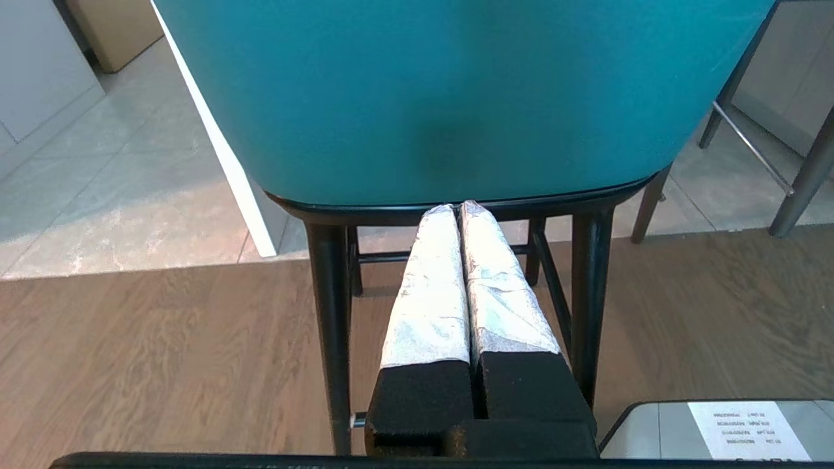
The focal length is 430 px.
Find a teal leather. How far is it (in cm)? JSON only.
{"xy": [389, 101], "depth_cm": 24.8}
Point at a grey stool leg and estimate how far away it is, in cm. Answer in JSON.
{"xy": [818, 165], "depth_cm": 90.5}
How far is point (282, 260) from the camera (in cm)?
108.1
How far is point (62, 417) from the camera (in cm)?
80.4
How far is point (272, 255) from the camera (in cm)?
109.0
